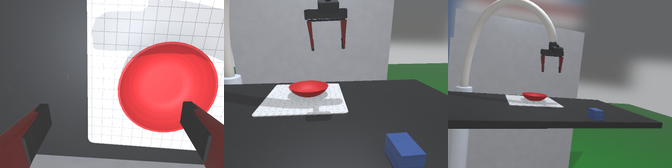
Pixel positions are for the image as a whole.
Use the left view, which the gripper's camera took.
required lateral move for the bowl at (166, 85) ... Right
forward gap from the fingertips along the approach axis to the bowl at (166, 85) ... 14.9 cm
